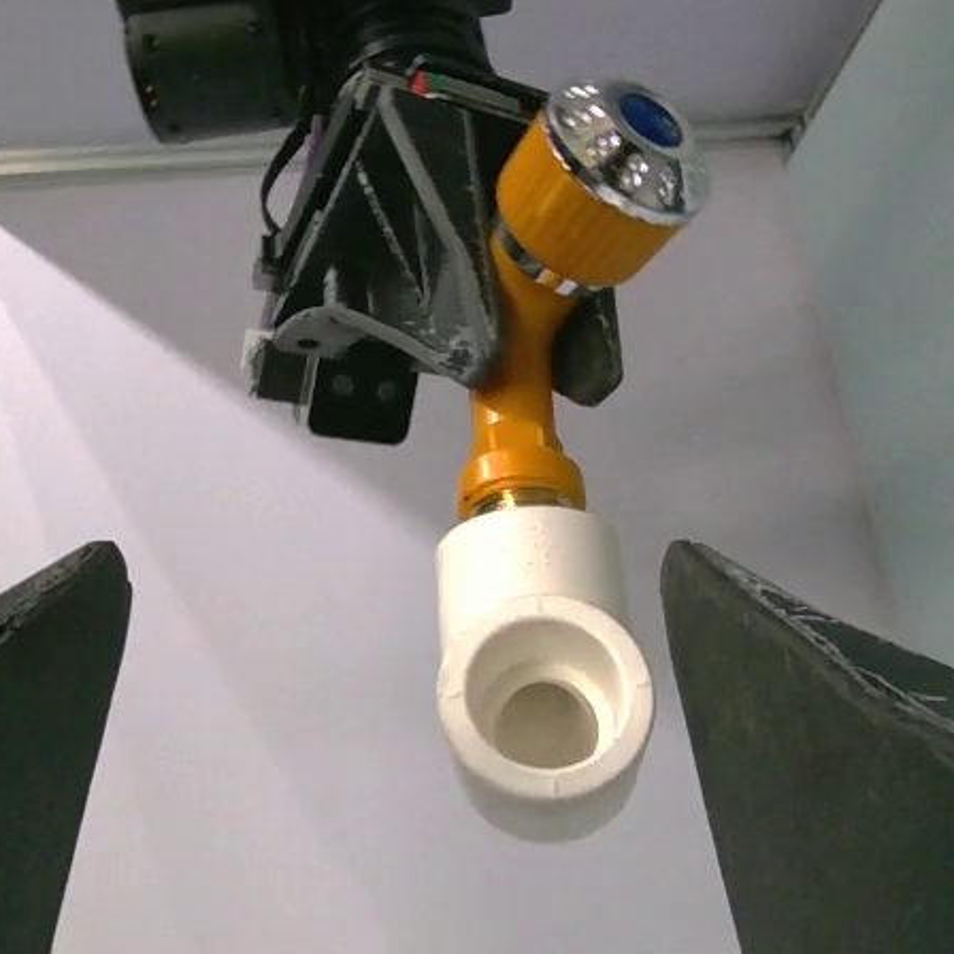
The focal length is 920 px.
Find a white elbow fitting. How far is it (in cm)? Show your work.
Location: (546, 693)
Endpoints: (500, 509), (578, 837)
Apparent span = sqrt((578 - 500)^2 + (837 - 509)^2) = 337 px
Physical span: about 5.7 cm
Distance from the camera = focal length * physical span / apparent span = 920 * 5.7 / 337 = 15.6 cm
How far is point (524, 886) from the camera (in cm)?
73.9
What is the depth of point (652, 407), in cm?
89.5
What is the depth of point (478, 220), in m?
0.21
